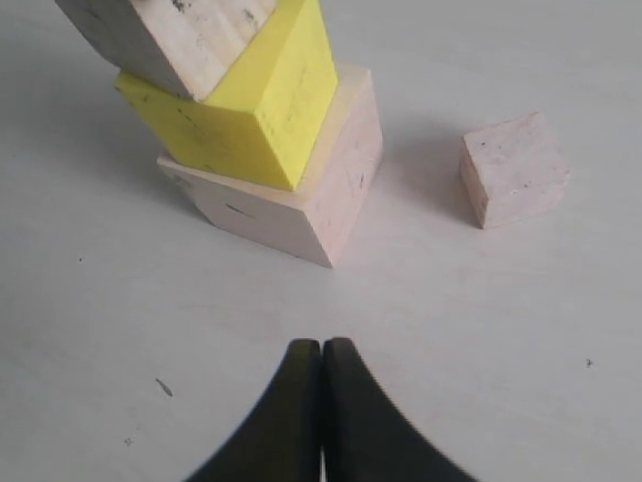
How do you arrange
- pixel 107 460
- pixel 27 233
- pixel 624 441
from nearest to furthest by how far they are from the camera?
pixel 624 441
pixel 107 460
pixel 27 233

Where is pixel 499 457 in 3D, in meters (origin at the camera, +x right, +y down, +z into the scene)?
(0.082, 0.099, 0.256)

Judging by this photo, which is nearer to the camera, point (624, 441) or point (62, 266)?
point (624, 441)

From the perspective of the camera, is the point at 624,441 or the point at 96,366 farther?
the point at 96,366

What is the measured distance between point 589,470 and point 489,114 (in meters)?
0.19

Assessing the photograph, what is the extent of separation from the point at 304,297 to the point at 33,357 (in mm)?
166

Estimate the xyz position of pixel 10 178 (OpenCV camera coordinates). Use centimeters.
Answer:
(-21.6, -4.3, 38.0)

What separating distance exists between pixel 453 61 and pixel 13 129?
314 millimetres

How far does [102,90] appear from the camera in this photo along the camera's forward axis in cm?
39.5

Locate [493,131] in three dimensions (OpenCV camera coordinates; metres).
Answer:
(0.086, -0.055, 0.274)

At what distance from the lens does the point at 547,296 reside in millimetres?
278

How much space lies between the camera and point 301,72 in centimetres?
20.7

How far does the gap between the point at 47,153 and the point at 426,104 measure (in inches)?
10.35

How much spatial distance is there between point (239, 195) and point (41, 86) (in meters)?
0.25

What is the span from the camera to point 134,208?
1.148 feet

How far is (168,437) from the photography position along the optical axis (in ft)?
0.96

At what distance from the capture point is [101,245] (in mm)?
345

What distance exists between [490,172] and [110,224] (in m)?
0.23

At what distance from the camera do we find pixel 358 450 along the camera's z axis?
7.6cm

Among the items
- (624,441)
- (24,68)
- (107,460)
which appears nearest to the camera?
(624,441)

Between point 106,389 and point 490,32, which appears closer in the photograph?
point 106,389

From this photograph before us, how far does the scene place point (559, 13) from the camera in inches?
13.43

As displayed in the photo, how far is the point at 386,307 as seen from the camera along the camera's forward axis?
0.958 ft
